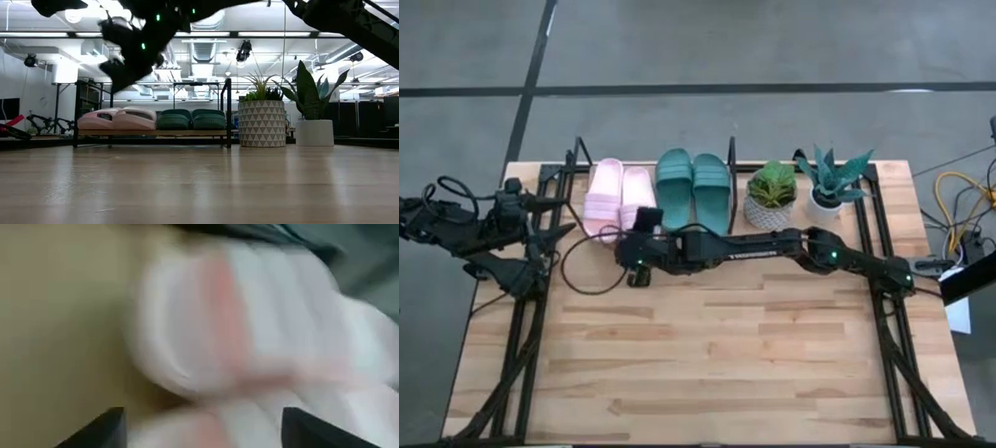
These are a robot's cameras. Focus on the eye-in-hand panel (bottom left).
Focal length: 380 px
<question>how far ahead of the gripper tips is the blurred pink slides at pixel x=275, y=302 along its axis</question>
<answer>4.5 inches more.</answer>
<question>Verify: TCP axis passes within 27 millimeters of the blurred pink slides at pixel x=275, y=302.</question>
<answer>No.</answer>
